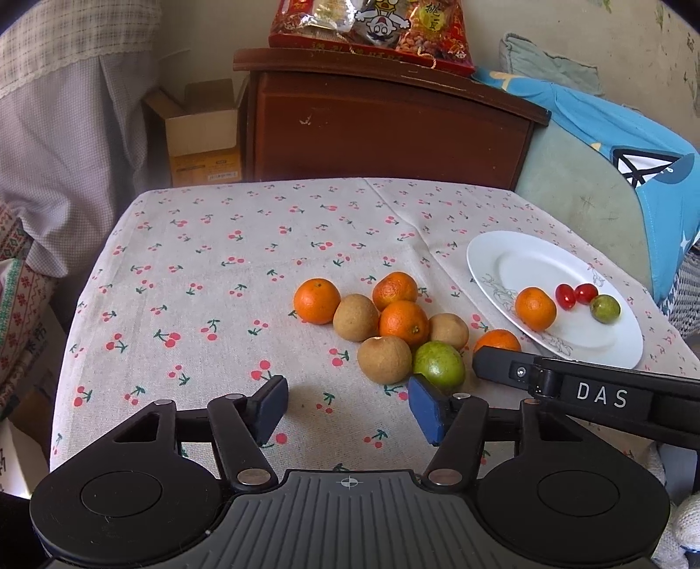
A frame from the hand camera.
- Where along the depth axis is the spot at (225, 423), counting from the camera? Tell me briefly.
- Approximately 8 centimeters.
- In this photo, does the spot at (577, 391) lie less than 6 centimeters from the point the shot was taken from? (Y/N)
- N
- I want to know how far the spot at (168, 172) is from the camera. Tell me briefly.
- Depth: 48 centimeters.
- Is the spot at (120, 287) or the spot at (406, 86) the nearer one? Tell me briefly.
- Looks like the spot at (120, 287).
